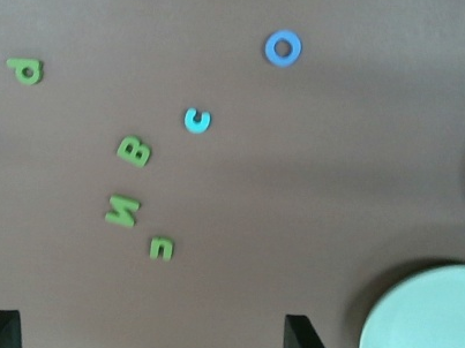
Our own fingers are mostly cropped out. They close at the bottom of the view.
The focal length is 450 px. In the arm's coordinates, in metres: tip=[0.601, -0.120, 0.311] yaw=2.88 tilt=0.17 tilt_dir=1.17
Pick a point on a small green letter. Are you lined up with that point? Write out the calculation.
Small green letter: at (135, 151)
Spot straight below the gripper: (178, 150)
Gap right in the picture ≈ -0.044 m
Gap up in the picture ≈ 0.001 m
Picture right, in the arm's axes = (cos(yaw), sin(yaw)) = (cos(2.88), sin(2.88)) = (-0.966, 0.259)
Picture up, in the arm's axes = (-sin(yaw), cos(yaw)) = (-0.259, -0.966)
Move = gap right × picture right + gap up × picture up = -0.044 × (-0.966, 0.259) + 0.001 × (-0.259, -0.966) = (0.042, -0.012) m
Goal = tip + move = (0.601, -0.120) + (0.042, -0.012) = (0.643, -0.132) m
Distance to move = √(0.042² + (-0.012)²) = 0.044 m
Lined up (within 0.02 m)? 0.044 ≥ 0.02, so no
